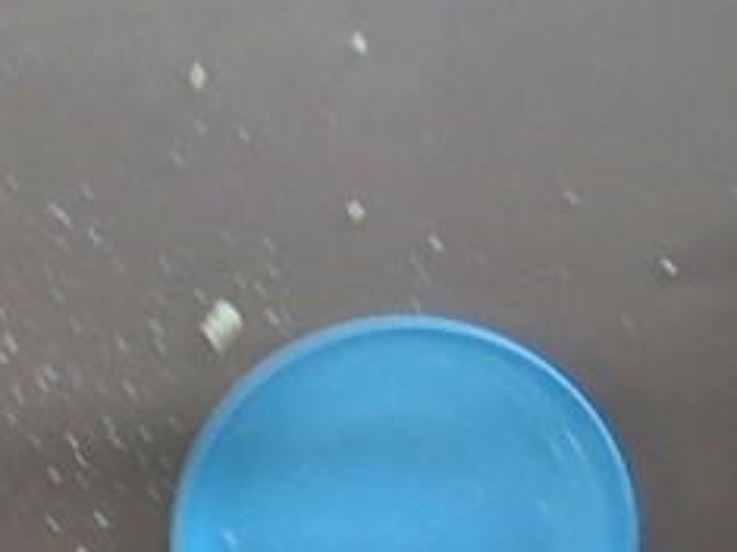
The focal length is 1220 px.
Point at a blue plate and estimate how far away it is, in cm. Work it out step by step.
Pixel: (402, 522)
Opposite edges: (174, 541), (638, 541)
Apparent span = 638 − 174 = 464 px
True span ≈ 19.9 cm
Depth = focal length × true span / apparent span = 1220 × 19.9 / 464 = 52.3 cm
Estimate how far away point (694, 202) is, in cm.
51.5
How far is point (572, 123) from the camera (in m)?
0.511
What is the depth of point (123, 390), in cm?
53.5
